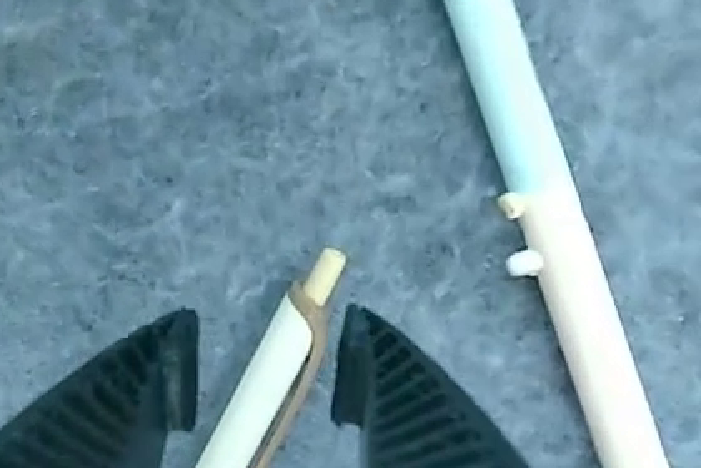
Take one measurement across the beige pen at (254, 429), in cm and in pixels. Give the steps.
Physical size ≈ 1.5 cm
Edges: (223, 413), (280, 443)
Size in the image = sqrt((280 - 223)^2 + (443 - 413)^2) = 64 px
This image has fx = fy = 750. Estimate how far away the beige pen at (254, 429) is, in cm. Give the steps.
Depth = focal length * physical size / size in the image = 750 * 1.5 / 64 = 17.6 cm
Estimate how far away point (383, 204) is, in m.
0.16
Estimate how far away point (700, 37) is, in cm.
14.5
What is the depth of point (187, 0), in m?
0.16
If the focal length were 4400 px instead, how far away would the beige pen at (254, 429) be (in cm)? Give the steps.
Depth = focal length * physical size / size in the image = 4400 * 1.5 / 64 = 103.1 cm
